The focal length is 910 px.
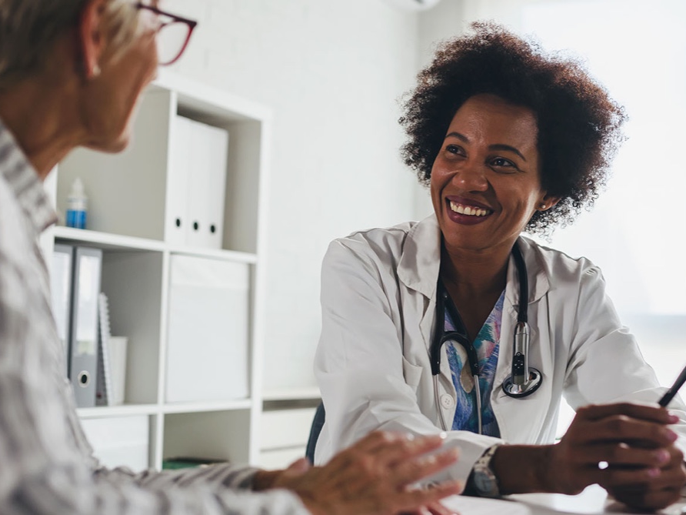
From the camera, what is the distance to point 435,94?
85.9 inches

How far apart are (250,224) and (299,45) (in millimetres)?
1308

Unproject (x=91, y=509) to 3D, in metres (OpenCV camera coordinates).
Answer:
(-0.18, 0.18, 0.64)

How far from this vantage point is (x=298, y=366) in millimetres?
3828

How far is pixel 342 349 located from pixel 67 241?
3.35ft

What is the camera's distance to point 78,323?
2.26m

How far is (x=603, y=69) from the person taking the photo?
4263 millimetres

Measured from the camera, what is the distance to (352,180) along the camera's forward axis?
4.22 metres

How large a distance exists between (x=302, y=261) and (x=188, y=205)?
1.25 meters

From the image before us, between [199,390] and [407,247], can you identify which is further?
[199,390]

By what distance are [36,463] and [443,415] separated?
3.79 feet

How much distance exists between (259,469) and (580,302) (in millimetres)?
997

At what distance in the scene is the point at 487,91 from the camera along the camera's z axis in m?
2.00

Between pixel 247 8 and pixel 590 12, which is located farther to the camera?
pixel 590 12

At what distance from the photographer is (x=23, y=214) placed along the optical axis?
0.83 m

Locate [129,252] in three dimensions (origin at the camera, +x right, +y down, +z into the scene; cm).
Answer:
(-59, -1, 252)

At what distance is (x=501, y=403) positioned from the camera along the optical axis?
1.71 m

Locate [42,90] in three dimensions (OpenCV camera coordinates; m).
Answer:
(-0.28, -0.16, 0.86)

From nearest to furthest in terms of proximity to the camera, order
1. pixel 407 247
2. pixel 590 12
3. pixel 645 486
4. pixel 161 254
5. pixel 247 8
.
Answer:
pixel 645 486 < pixel 407 247 < pixel 161 254 < pixel 247 8 < pixel 590 12

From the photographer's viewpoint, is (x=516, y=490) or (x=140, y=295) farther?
(x=140, y=295)

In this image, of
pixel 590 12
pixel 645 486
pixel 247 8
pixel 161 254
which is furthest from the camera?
pixel 590 12

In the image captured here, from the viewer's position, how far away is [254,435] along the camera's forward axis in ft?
9.19

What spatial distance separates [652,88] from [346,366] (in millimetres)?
3068
